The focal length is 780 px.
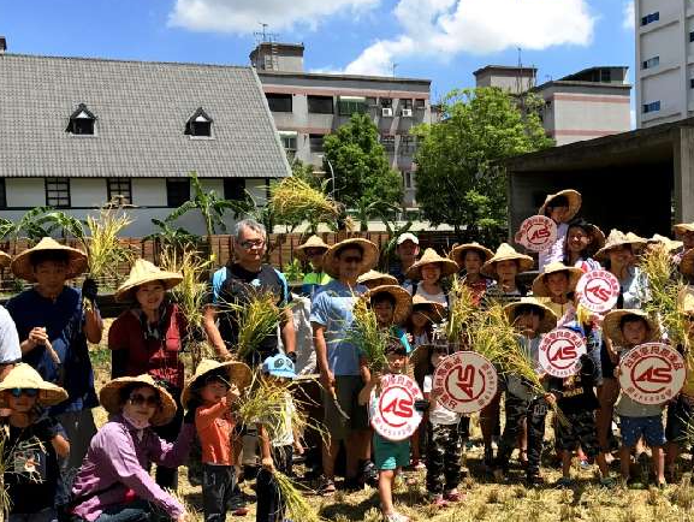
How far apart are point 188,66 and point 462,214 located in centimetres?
1365

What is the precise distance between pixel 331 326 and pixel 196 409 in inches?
50.1

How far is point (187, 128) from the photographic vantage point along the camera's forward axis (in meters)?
32.2

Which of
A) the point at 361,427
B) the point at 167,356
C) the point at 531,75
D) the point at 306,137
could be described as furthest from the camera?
the point at 531,75

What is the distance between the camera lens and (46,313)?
4647 mm

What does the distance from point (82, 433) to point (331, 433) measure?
5.64 feet

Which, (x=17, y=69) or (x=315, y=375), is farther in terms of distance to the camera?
(x=17, y=69)

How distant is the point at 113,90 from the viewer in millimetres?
32834

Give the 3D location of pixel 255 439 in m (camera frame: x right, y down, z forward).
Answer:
(-0.66, 1.30, 5.72)

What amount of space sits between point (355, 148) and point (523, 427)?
36.5m

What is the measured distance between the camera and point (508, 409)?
18.4 feet

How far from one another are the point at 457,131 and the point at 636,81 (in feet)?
79.3

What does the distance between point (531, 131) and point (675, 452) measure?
110ft

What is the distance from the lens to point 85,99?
105ft

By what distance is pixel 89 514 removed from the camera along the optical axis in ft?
14.1

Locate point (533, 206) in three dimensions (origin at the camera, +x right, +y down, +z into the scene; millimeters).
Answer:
(4354, -1279, 17952)

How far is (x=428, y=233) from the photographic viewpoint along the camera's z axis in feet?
92.7

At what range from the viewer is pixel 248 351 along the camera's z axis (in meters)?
4.94

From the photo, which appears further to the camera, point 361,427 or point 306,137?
point 306,137

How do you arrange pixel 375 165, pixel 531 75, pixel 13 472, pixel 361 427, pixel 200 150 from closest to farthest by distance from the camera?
1. pixel 13 472
2. pixel 361 427
3. pixel 200 150
4. pixel 375 165
5. pixel 531 75

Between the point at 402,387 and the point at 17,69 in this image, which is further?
the point at 17,69

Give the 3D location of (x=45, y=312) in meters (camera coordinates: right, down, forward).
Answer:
(-1.75, 0.30, 4.65)

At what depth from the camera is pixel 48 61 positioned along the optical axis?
32827 millimetres
